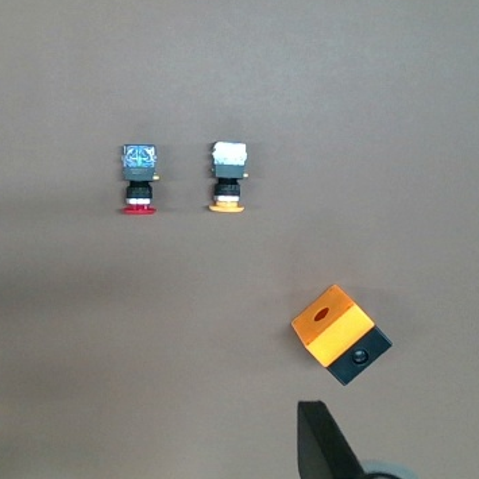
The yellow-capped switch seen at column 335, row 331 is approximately 9.0 cm in width.
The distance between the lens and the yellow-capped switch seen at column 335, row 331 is 55.5 cm.
